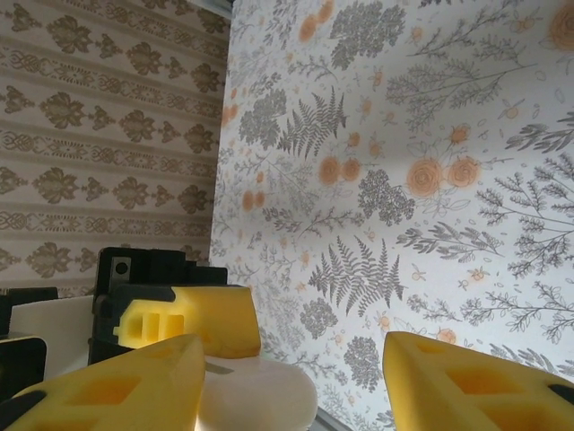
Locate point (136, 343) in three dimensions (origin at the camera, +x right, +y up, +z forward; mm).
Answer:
(-61, -51, 138)

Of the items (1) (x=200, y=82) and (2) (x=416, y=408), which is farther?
(1) (x=200, y=82)

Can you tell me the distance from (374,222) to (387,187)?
4.4 cm

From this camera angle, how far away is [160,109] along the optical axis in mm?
761

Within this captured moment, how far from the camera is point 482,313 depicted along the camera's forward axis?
314mm

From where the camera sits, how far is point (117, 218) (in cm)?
72.5

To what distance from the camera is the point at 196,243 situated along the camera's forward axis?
83.3 centimetres

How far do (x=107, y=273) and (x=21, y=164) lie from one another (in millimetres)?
602

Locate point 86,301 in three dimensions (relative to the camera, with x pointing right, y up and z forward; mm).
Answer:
(-102, -43, 175)

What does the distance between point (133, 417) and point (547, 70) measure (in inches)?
14.37

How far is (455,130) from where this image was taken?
34.6 cm

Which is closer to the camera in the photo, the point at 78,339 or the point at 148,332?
the point at 148,332

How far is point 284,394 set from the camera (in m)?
0.10

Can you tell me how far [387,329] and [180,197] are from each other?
570mm

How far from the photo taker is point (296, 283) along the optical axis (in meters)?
0.53

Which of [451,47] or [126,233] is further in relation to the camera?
[126,233]

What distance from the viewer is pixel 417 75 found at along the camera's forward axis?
384mm
